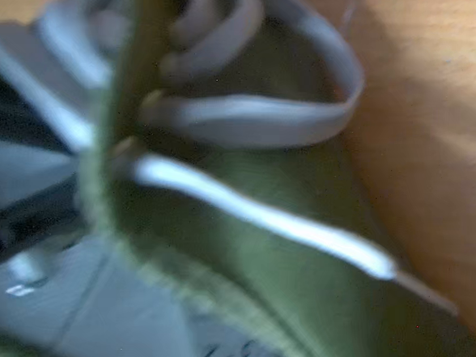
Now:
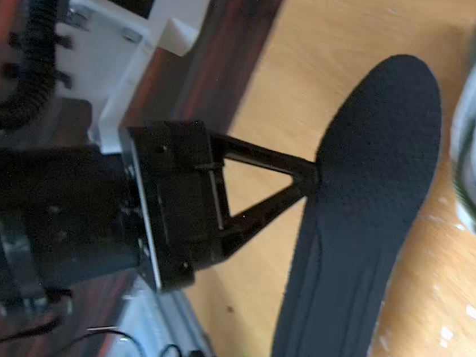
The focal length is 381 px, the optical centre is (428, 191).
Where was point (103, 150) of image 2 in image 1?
out of view
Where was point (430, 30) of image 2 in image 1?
hidden
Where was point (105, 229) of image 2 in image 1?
out of view
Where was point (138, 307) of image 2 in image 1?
out of view
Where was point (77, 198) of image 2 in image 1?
out of view
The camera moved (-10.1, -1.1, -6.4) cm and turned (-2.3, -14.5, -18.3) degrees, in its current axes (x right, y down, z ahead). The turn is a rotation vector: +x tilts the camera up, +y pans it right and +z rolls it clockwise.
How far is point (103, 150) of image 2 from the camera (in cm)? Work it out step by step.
Match in image 1: out of view, so can't triangulate
Depth ≈ 15.0 cm
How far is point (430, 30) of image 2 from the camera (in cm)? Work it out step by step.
Match in image 1: hidden, so can't triangulate
Depth ≈ 32.6 cm
